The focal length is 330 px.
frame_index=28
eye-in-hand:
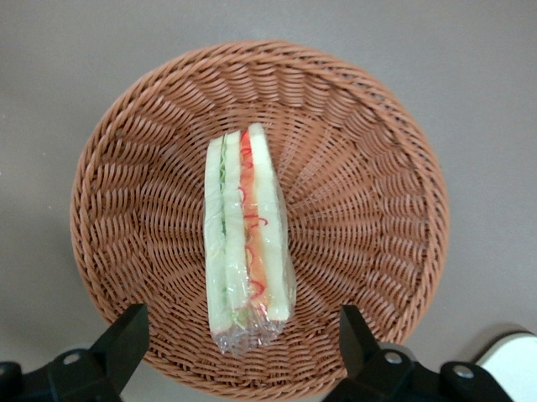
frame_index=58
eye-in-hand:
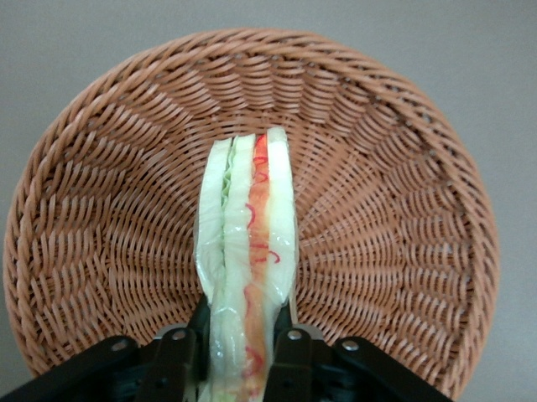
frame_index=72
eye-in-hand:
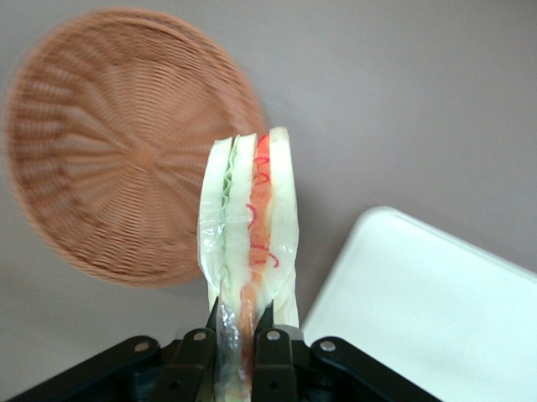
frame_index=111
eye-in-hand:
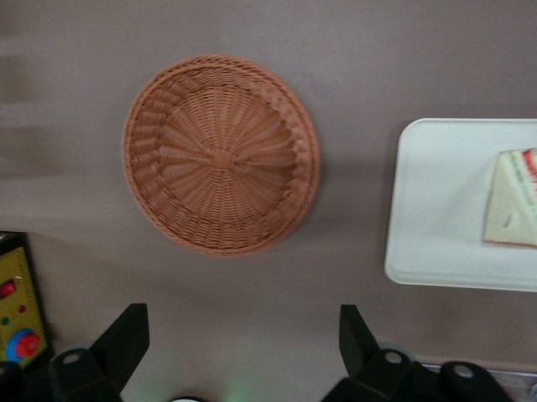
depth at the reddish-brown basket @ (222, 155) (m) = 0.51
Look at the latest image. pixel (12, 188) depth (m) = 0.59
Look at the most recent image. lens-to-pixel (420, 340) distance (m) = 0.57
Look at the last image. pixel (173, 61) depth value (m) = 0.49
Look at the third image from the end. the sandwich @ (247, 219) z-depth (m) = 0.16
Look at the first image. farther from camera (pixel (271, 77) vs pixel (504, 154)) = pixel (504, 154)
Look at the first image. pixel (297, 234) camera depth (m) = 0.29
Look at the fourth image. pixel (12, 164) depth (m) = 0.57
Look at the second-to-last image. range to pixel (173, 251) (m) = 0.39
